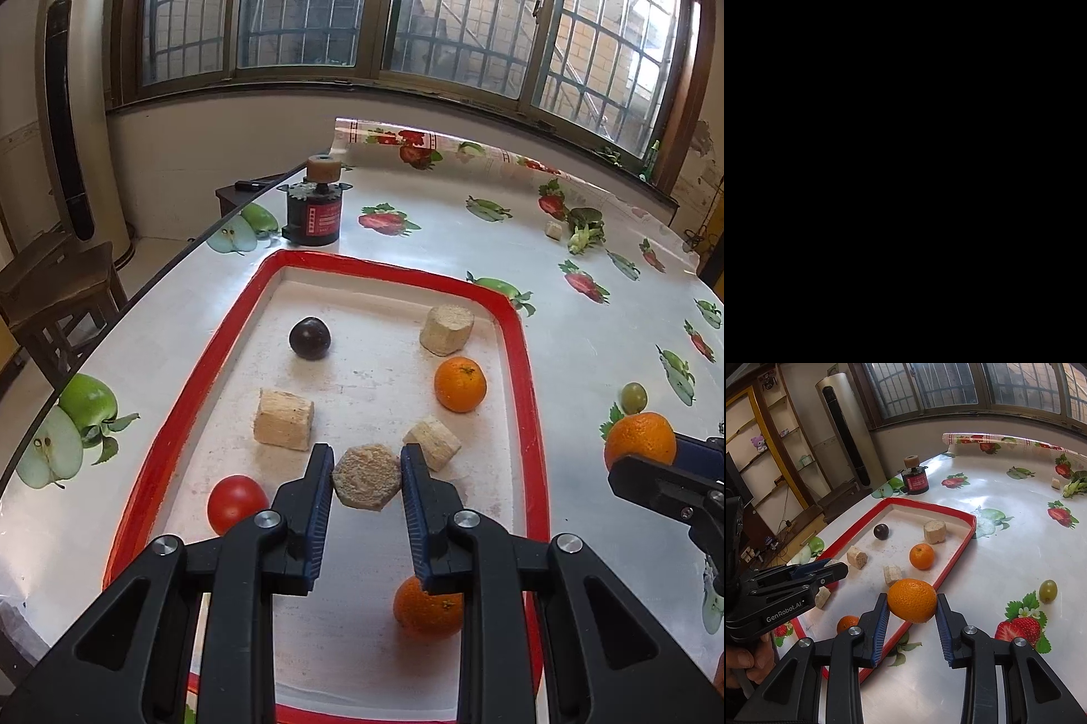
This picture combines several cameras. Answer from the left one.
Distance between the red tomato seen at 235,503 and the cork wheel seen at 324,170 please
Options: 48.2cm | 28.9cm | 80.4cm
28.9cm
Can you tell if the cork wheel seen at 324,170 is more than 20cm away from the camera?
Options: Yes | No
Yes
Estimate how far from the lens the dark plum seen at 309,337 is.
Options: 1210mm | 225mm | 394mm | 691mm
225mm
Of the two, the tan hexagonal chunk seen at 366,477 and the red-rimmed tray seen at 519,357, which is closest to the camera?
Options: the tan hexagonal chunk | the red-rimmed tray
the tan hexagonal chunk
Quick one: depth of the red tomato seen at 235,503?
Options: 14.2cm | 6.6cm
14.2cm
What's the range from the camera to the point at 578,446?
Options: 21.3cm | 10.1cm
21.3cm
